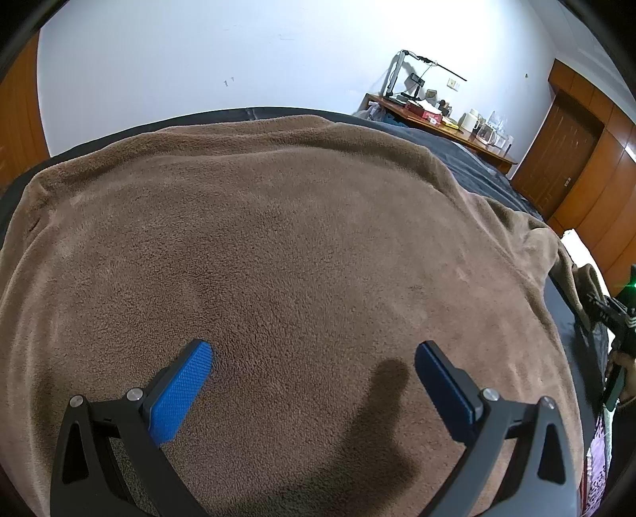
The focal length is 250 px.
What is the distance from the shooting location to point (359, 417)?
96 mm

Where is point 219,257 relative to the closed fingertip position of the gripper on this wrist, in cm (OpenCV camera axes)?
(-5.6, -4.2, 0.7)

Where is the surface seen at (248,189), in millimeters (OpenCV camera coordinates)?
(-51, -63, 179)

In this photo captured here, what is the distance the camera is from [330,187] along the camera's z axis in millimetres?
199

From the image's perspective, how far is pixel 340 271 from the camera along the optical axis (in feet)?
0.481

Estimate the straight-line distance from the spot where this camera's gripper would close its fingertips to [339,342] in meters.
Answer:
0.018

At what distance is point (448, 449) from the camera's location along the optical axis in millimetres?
87

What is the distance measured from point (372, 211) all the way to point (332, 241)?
0.176 feet

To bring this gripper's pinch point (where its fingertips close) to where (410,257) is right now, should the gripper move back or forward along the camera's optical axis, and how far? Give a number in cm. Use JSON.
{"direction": "forward", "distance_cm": 3.5}

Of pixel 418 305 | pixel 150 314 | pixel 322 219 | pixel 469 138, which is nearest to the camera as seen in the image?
pixel 150 314

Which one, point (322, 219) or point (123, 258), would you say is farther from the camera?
point (322, 219)

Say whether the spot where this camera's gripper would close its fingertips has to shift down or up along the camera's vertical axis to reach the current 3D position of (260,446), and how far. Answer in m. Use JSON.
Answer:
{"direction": "down", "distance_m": 0.040}

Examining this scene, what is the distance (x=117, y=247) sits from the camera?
12.5 cm

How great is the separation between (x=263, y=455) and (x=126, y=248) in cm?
14.6

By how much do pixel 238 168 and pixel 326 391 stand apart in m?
0.186

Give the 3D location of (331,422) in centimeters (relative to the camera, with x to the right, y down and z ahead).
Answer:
(0.8, 6.8, 9.4)

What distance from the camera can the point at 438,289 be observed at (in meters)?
0.152

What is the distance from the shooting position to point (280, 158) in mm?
212

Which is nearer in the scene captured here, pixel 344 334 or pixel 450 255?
pixel 344 334

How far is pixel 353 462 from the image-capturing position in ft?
0.272

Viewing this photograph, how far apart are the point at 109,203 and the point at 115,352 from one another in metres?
0.130

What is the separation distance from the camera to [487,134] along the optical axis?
1529 millimetres

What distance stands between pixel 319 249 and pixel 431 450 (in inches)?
5.35

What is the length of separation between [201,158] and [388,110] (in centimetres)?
157.7

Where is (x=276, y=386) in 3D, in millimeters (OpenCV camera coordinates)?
(-17, 52, 100)

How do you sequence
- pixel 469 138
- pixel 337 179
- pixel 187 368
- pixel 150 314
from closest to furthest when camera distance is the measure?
pixel 187 368
pixel 150 314
pixel 337 179
pixel 469 138

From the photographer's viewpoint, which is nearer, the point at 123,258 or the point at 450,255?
the point at 123,258
